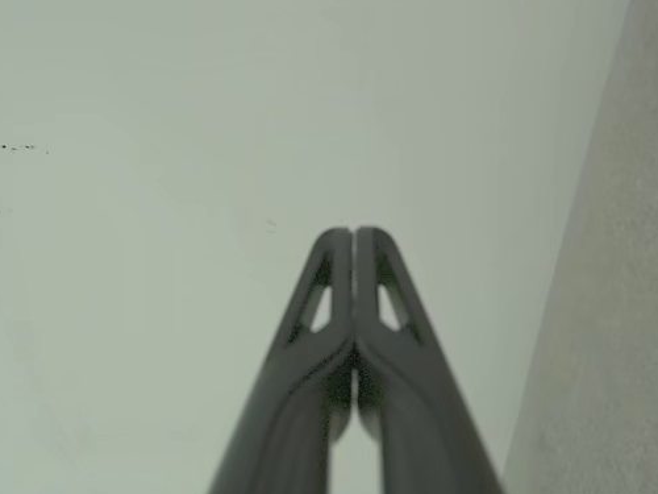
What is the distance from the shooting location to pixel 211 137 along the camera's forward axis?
628 millimetres

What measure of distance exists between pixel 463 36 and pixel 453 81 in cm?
4.2

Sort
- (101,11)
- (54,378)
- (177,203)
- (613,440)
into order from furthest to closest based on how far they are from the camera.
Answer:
(54,378) → (177,203) → (101,11) → (613,440)

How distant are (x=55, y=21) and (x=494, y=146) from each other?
1.379 ft

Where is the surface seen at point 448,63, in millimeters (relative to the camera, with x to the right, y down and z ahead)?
(107, -166, 569)

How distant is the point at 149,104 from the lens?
0.61m

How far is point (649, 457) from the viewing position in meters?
0.29

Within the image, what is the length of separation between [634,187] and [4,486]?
991mm

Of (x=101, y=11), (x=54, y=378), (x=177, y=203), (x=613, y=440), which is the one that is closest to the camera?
(x=613, y=440)

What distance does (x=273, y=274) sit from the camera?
72.2 cm

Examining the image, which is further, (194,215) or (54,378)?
(54,378)

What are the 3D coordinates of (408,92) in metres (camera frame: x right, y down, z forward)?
(0.073, -0.144, 0.589)

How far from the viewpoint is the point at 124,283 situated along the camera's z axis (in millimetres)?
733

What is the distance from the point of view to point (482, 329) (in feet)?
2.48

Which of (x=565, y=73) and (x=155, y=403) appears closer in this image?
(x=565, y=73)

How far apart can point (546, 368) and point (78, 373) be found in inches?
23.51

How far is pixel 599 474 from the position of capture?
0.35 metres

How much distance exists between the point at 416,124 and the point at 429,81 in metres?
0.04

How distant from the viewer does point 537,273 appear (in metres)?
0.70

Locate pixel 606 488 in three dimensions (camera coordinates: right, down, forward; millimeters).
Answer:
(144, 125, 335)

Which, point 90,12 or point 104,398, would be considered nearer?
point 90,12

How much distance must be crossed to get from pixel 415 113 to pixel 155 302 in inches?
14.47

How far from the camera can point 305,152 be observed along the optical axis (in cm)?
63.1
